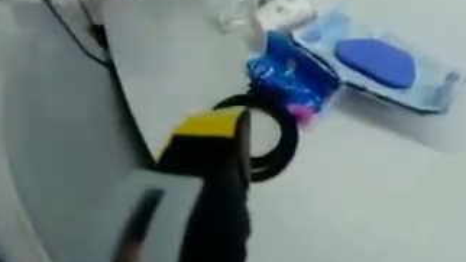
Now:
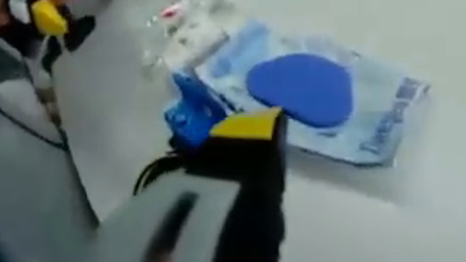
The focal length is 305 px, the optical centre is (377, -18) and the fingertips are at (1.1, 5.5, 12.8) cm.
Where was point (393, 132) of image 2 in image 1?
[445, 98]
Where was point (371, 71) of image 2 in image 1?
[428, 60]
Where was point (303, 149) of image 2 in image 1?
[381, 97]
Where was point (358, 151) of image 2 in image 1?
[420, 104]
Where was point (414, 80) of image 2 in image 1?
[459, 72]
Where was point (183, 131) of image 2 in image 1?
[264, 78]
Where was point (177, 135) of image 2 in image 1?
[257, 81]
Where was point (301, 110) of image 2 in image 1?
[378, 74]
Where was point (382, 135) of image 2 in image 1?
[437, 98]
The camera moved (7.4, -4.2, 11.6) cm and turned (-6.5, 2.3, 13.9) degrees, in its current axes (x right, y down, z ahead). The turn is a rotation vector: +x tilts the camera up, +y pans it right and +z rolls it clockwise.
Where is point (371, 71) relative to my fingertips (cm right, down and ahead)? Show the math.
In image 1: (428, 60)
Lens distortion: small
With the camera's turn undone = (428, 60) rotated by (6.5, -2.3, -13.9) degrees = (427, 11)
Parallax in y = 11 − 71 = -60 px
Pixels from centre = 11 − (-18) = 29 px
Depth = (focal length × move down − pixels from centre × move ahead) / parallax = (305 × (-4.2) − 29 × 11.6) / (-60) = (-1281 − 336.4) / (-60) = -1617.4 / (-60) = 27.0 cm
Right of the camera ≈ -0.6 cm
Down from the camera ≈ 8.1 cm
Offset = (right, down, depth) − fingertips = (-0.6, 8.1, 27.0) − (1.1, 5.5, 12.8) = (-1.7, 2.6, 14.2) cm
If I closed now, would that point be between the fingertips? no
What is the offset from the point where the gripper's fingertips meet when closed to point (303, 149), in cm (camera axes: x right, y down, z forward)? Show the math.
In image 1: (381, 97)
Lens distortion: too large to triangulate
Estimated depth ≈ 19.9 cm
Right of the camera ≈ -5.6 cm
Down from the camera ≈ 12.6 cm
Offset = (right, down, depth) − fingertips = (-5.6, 12.6, 19.9) − (1.1, 5.5, 12.8) = (-6.7, 7.1, 7.1) cm
If I closed now, would that point be between the fingertips? no
